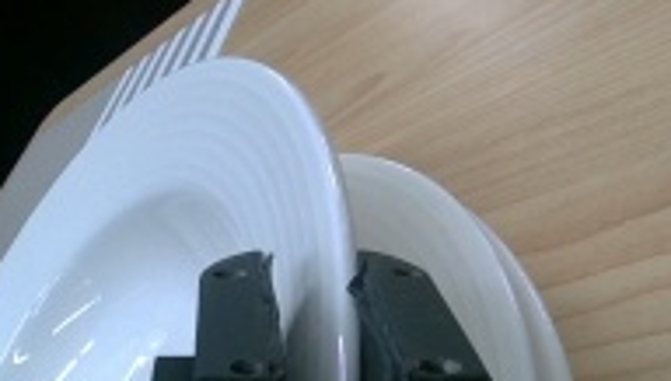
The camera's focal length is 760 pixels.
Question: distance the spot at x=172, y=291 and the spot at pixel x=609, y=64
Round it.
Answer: Around 13 cm.

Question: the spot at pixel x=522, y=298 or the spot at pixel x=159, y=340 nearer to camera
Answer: The spot at pixel x=522, y=298.

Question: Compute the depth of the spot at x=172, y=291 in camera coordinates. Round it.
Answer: Around 20 cm.

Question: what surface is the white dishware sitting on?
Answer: a light wood-grain tabletop

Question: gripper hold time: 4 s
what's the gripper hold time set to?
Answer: 4 s

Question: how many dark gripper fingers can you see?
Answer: two

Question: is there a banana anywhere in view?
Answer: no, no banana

